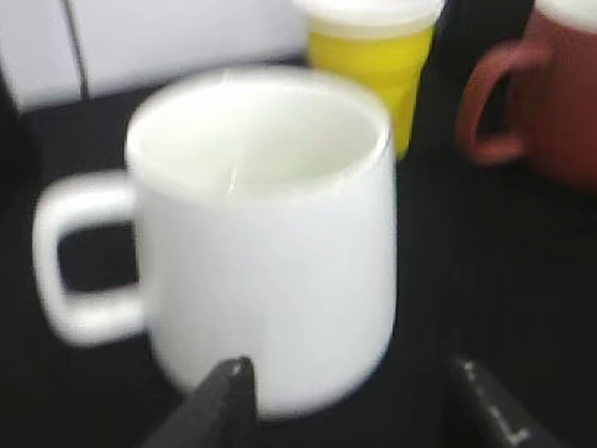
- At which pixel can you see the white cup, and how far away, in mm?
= (264, 235), 203mm
